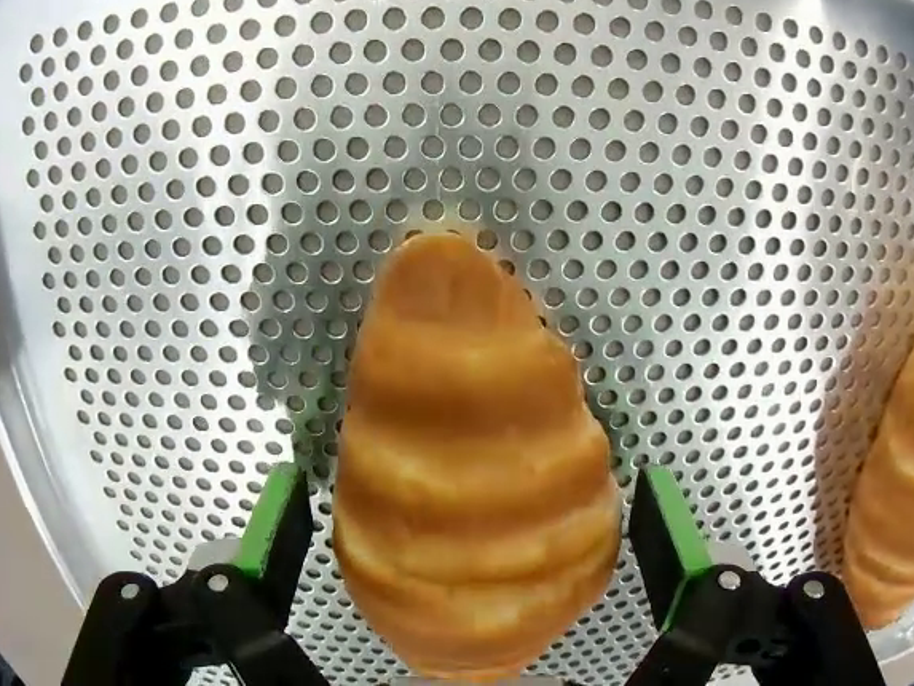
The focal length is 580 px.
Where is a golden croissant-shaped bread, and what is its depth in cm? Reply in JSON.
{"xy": [477, 525], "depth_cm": 10.6}
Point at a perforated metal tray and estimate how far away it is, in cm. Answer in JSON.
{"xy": [704, 126], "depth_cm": 12.3}
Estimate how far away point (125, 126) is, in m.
0.11
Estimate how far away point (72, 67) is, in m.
0.11
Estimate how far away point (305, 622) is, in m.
0.18
